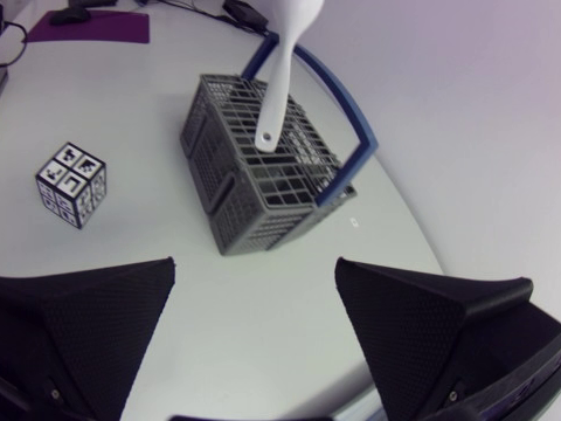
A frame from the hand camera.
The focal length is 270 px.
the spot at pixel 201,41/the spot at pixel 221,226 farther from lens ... The spot at pixel 201,41
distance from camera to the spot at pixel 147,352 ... 0.215 m
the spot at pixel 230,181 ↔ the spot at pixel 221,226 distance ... 0.059 m
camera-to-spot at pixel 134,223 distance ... 0.281 m
